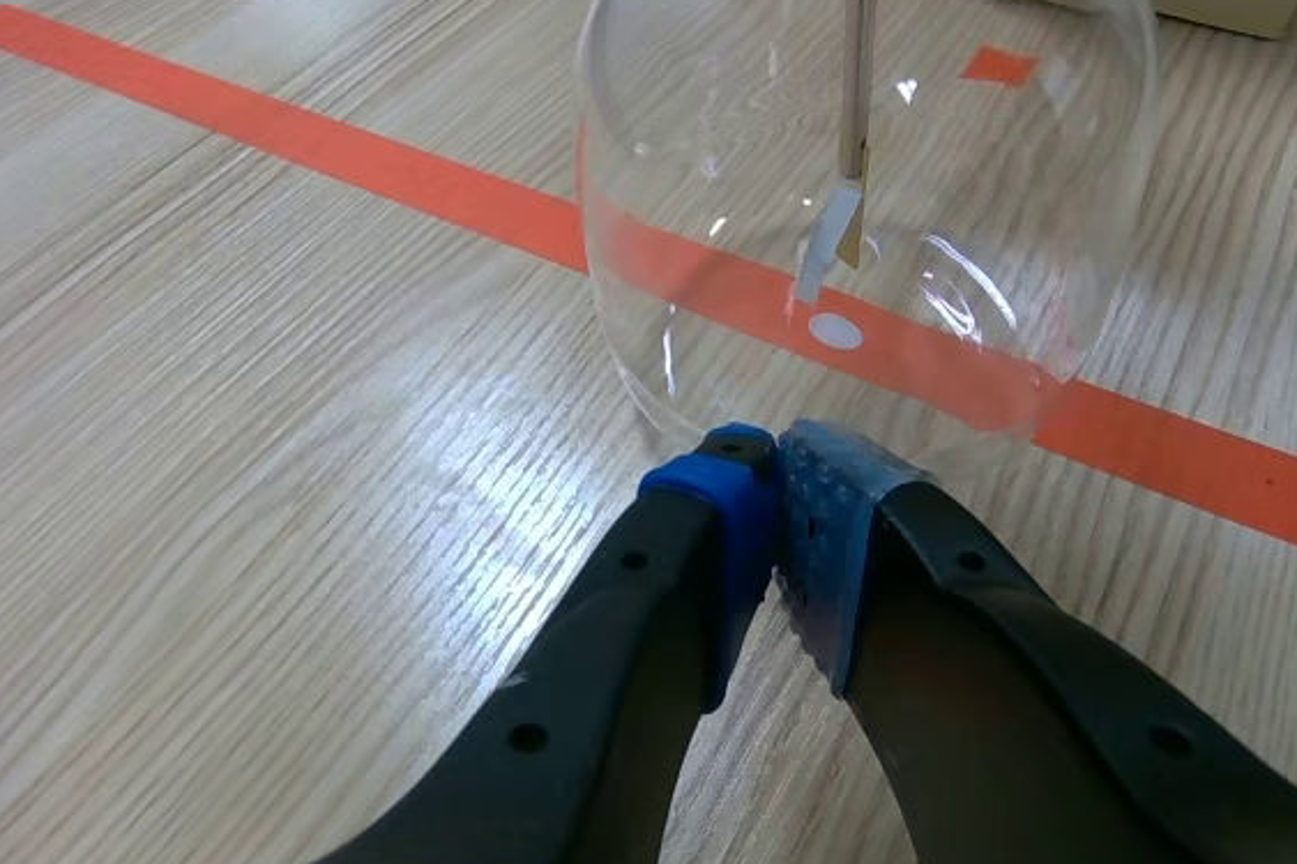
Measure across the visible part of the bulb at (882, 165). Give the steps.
Real size ≈ 14.3 cm
Edge pixels: (579, 165), (1146, 165)
Apparent size = 1146 − 579 = 567 px
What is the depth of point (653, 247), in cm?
21.3
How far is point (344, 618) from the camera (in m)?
0.162
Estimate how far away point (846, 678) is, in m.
0.134
